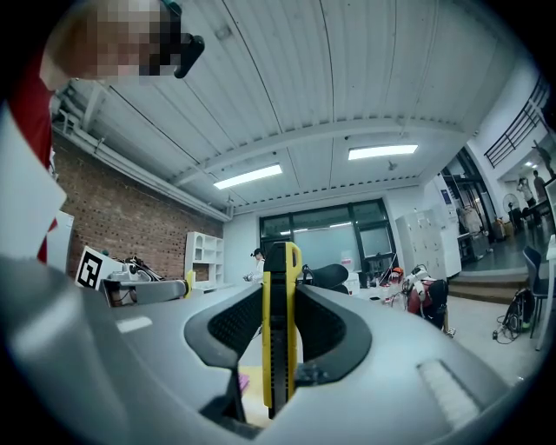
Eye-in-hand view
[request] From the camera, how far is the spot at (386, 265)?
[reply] 102.7 inches.
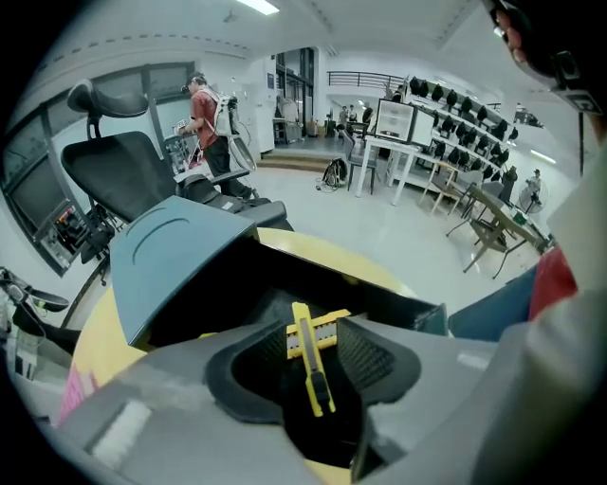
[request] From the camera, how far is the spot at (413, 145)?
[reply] 48.5 inches.
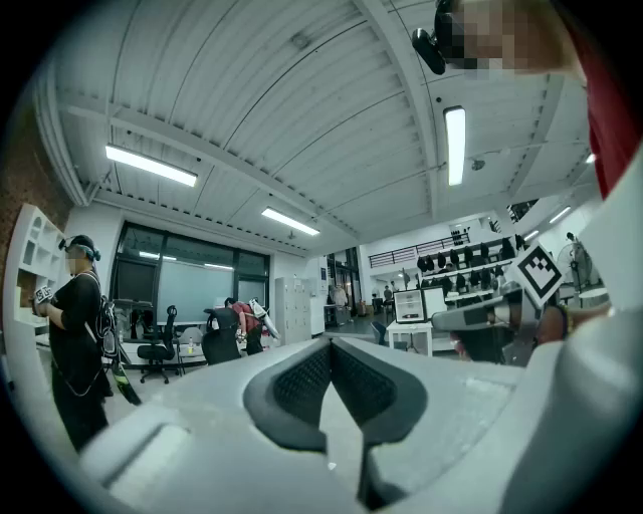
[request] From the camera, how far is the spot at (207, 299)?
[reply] 107.7 inches.
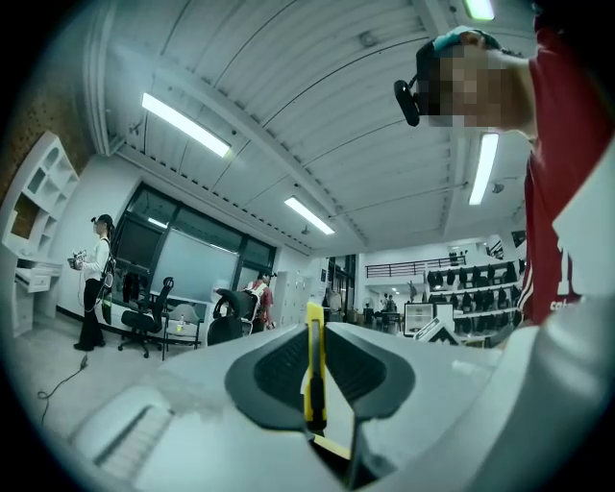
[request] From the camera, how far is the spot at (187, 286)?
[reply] 90.6 inches.
